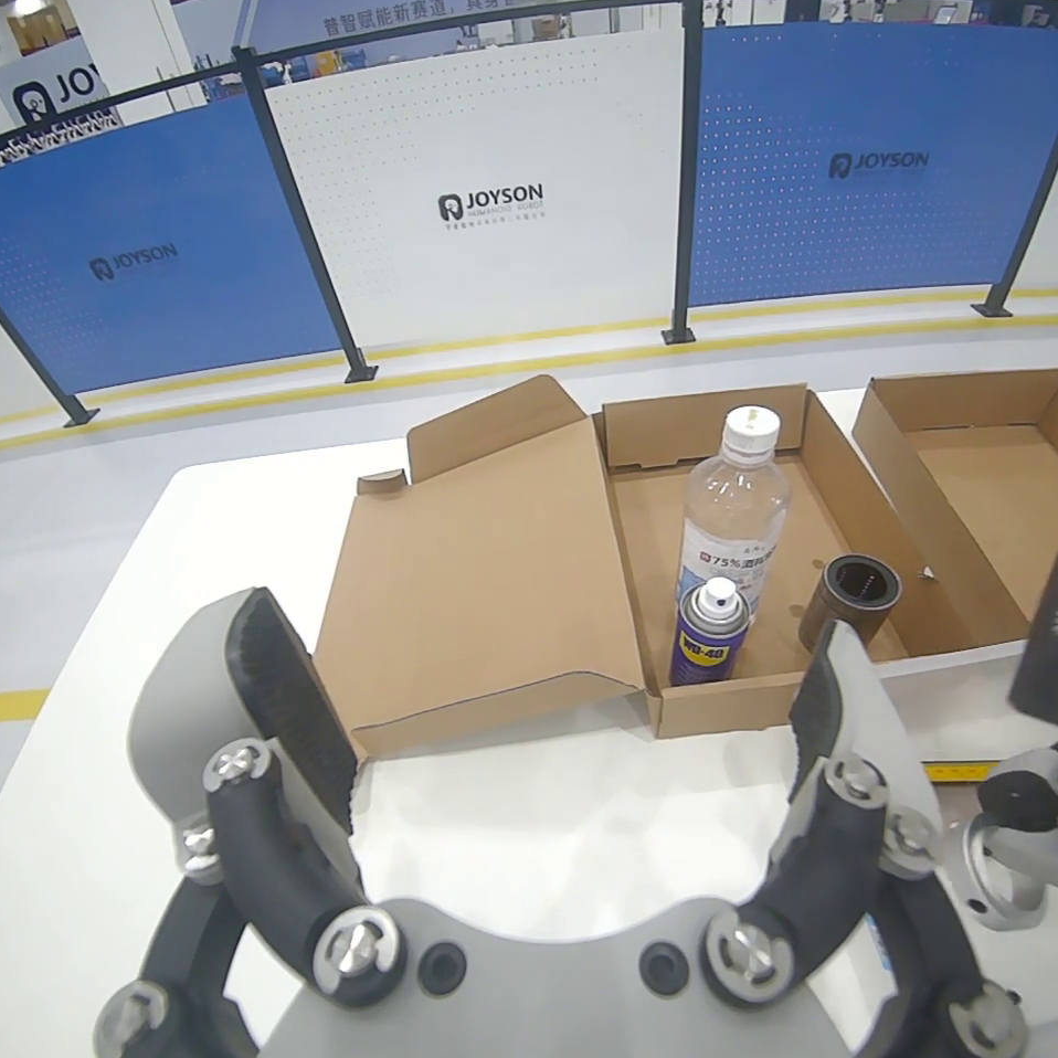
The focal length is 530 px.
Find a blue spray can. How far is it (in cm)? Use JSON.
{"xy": [712, 619], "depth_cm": 31.6}
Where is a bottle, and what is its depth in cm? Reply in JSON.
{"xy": [737, 493], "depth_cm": 31.8}
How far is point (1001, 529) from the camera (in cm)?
46.4
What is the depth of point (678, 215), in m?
2.073
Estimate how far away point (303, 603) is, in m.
0.492
